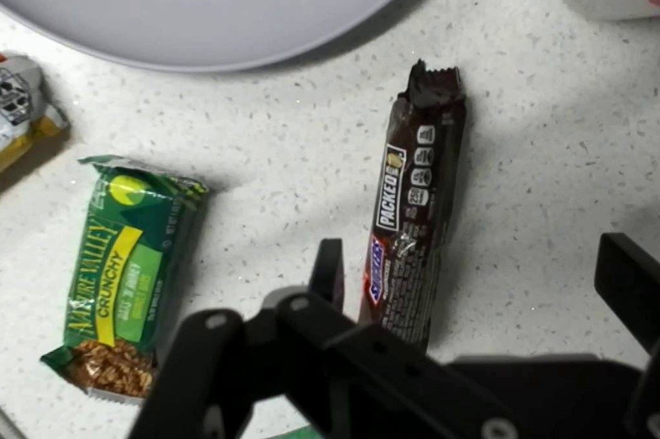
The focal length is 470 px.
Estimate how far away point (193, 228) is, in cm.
22.8
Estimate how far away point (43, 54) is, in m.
0.207
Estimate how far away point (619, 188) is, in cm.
21.1
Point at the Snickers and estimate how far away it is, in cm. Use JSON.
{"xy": [416, 206], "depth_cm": 19.0}
